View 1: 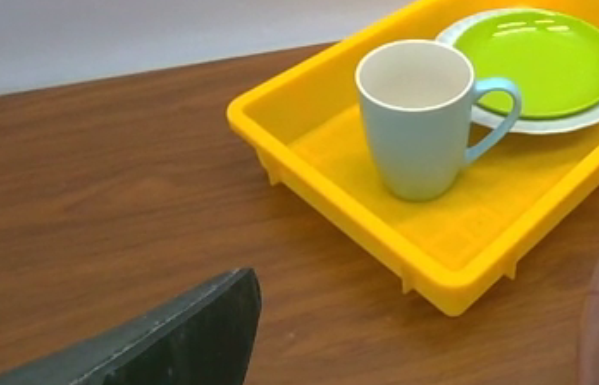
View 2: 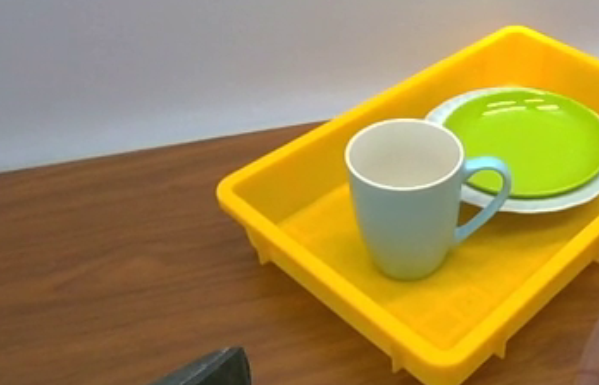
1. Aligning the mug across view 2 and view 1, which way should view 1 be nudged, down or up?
Down
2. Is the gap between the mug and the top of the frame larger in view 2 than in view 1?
Yes
